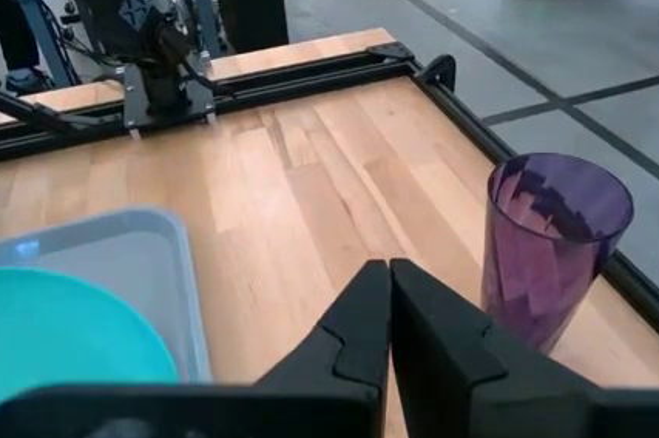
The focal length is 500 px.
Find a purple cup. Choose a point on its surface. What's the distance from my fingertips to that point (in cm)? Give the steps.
Where the fingertips would meet: pixel (384, 292), depth ≈ 10.9 cm
Purple cup: pixel (560, 207), depth ≈ 37.5 cm
Ahead = object depth − fingertip depth = 37.5 − 10.9 = 26.6 cm
Right of the fingertips ≈ 16.0 cm
Down from the fingertips ≈ -1.9 cm
Straight-line distance = √(ahead² + right² + down²) = √(26.6² + 16.0² + (-1.9)²) = 31.1 cm
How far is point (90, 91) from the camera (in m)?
0.82
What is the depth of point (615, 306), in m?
0.45
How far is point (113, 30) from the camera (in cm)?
61.1
